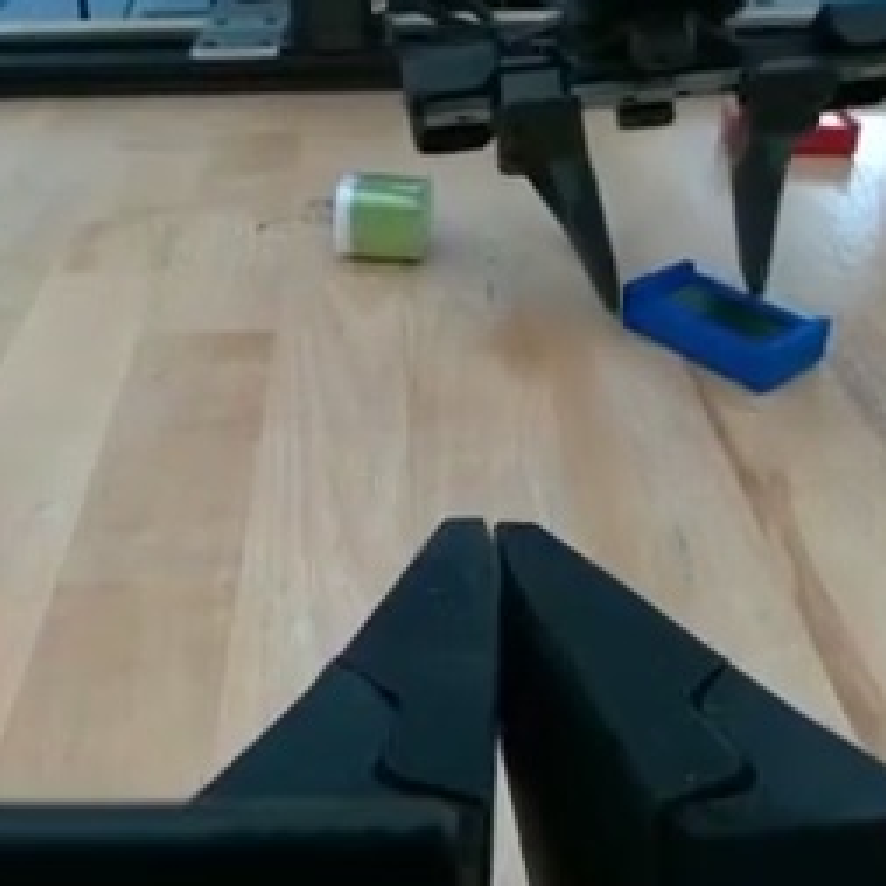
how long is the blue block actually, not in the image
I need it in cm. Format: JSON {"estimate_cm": 7}
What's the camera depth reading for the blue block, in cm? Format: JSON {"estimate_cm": 36}
